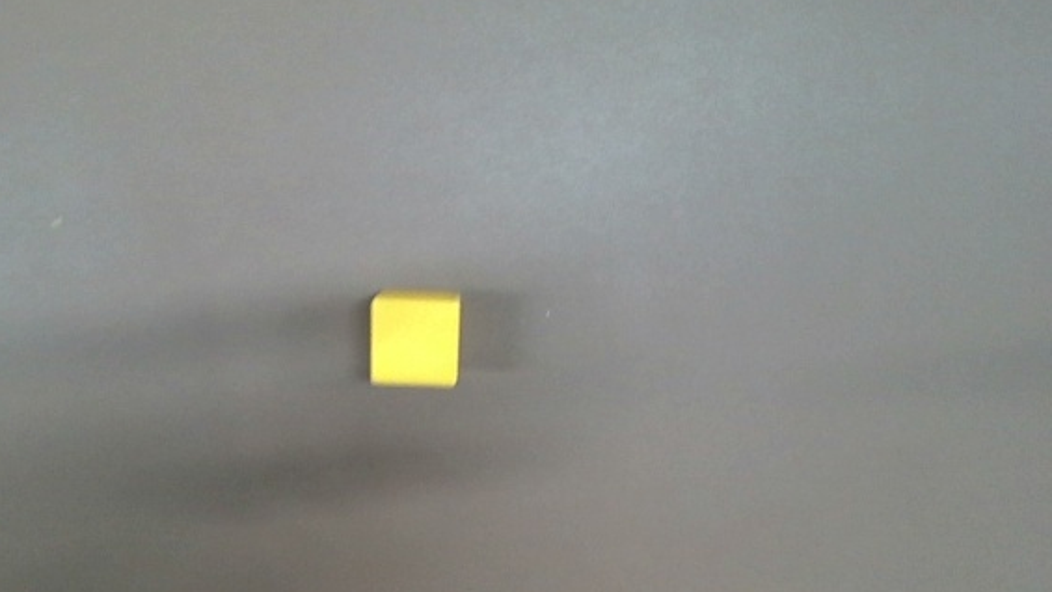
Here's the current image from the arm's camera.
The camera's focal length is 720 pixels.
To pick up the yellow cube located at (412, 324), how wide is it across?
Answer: Something like 0.051 meters.
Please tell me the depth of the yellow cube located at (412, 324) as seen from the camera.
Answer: Maybe 0.419 meters.
